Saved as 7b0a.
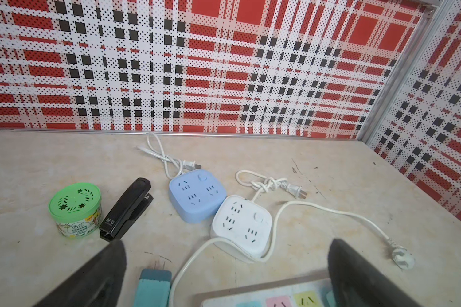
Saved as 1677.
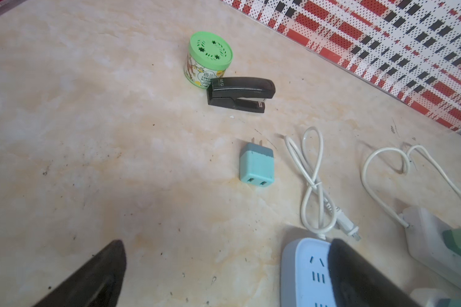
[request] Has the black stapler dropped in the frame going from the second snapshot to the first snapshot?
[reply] yes
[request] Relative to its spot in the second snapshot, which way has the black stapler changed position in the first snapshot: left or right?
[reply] left
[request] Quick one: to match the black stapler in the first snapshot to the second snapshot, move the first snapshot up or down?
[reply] up
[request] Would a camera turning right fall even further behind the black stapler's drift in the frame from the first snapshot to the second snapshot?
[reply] no
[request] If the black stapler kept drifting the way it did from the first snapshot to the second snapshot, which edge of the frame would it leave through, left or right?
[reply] right
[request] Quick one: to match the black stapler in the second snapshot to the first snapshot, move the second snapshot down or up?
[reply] down
